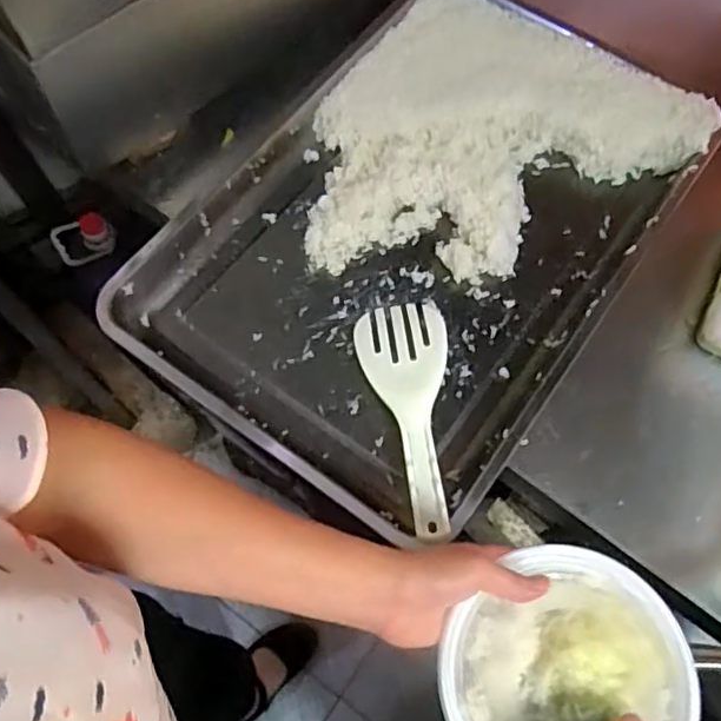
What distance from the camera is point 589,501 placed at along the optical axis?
0.612 metres

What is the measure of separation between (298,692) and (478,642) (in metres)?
0.884

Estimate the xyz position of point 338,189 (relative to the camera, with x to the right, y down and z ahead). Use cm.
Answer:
(-2.2, -17.9, 70.9)

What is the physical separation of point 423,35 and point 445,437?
492mm

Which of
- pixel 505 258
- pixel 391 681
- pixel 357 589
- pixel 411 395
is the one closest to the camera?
pixel 357 589

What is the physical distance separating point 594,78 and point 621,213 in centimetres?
15.5

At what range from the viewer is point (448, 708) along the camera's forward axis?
0.458 metres

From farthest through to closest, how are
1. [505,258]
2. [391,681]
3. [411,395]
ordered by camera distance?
[391,681], [505,258], [411,395]

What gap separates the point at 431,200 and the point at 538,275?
136mm

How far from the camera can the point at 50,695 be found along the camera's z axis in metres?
0.218

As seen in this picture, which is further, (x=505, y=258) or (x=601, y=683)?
(x=505, y=258)

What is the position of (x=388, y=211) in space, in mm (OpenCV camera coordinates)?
(29, -155, 704)

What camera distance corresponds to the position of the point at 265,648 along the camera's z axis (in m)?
1.235

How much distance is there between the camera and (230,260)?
2.299 ft

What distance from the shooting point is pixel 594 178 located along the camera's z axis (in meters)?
0.752

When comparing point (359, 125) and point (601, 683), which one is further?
point (359, 125)

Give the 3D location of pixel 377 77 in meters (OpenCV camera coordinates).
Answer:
(0.020, -0.317, 0.763)

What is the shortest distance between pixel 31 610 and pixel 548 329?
549mm

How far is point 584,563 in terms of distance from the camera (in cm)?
48.4

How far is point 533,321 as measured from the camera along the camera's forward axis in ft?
2.230

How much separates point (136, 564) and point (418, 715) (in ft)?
3.329

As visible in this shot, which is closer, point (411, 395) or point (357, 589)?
point (357, 589)

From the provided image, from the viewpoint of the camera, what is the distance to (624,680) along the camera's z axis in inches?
17.67
